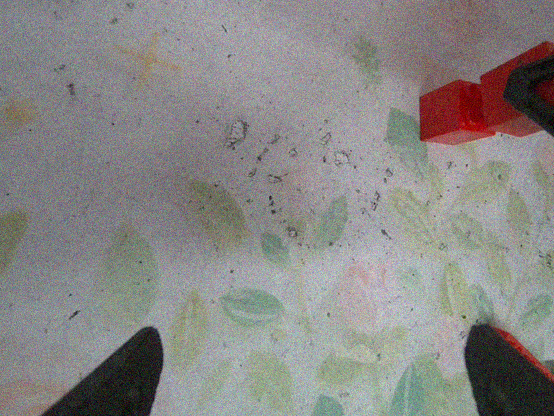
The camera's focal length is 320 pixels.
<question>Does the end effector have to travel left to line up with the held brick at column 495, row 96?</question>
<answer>no</answer>
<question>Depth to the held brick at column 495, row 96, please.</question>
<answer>roughly 18.2 cm</answer>
